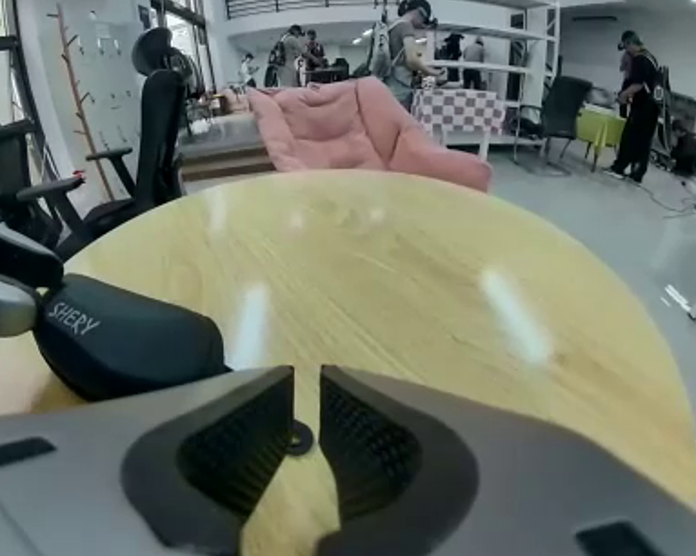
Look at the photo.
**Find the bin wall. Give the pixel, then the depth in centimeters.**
I don't see the bin wall anywhere in the frame.

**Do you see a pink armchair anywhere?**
Yep

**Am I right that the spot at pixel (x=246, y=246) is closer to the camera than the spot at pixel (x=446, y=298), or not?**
Nope

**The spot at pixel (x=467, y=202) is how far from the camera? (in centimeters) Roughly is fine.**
33 cm

